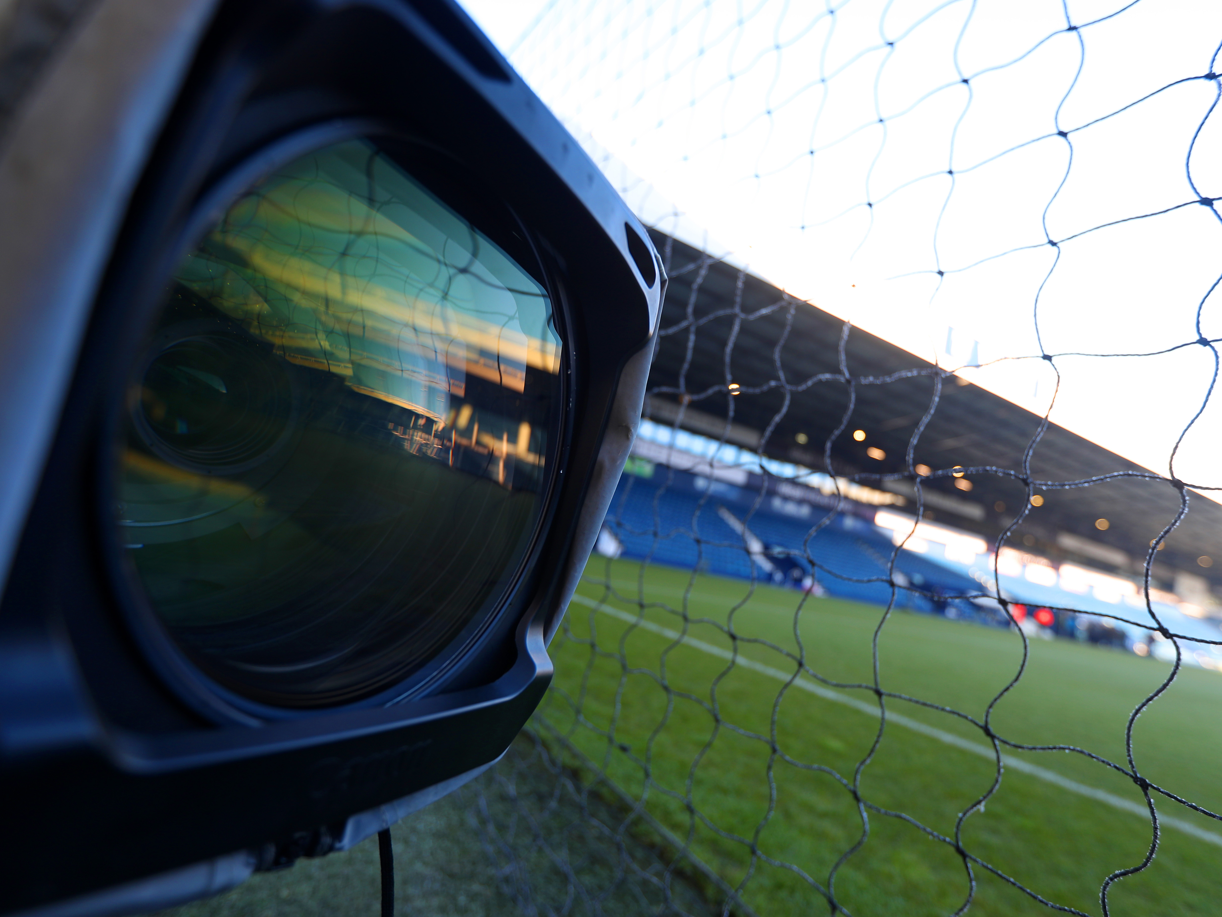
Ignore everything else; how wide is the large glass lens element near (335, 433)? Use centimeters. approx. 19.5cm
Guess how far the large glass lens element near (335, 433) is from the lens. Use centimeters. approx. 24.9cm
